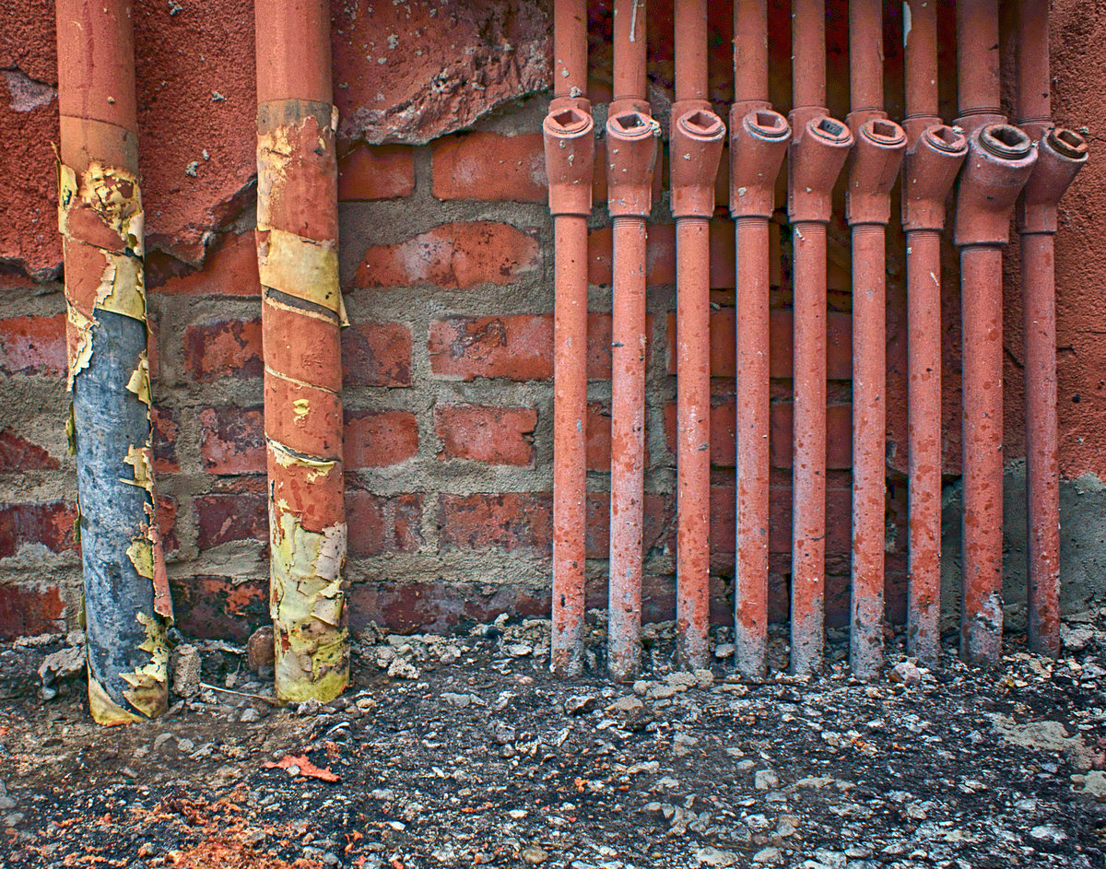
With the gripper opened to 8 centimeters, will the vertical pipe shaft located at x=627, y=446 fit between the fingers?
yes

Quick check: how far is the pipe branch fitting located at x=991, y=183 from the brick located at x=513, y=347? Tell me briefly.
Somewhere around 46.1 centimeters.

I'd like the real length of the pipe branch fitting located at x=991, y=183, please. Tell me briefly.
Roughly 11.2 centimeters.

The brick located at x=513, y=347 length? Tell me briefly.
Best guess, 21.6 centimeters.

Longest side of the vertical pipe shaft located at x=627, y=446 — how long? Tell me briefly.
I'd put the vertical pipe shaft located at x=627, y=446 at 42.1 centimeters.

